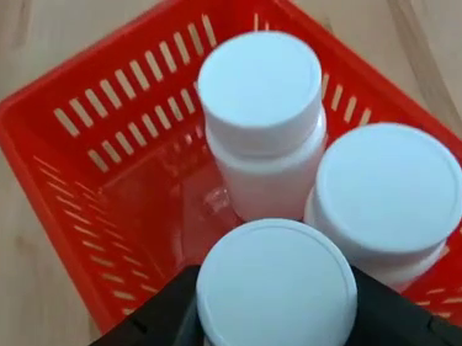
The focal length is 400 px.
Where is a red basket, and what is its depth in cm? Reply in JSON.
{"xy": [99, 127], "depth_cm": 16.6}
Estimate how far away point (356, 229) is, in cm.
9.5
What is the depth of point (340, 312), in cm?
8.5
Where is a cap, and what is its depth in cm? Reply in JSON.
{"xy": [260, 74], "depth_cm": 11.4}
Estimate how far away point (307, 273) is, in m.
0.089
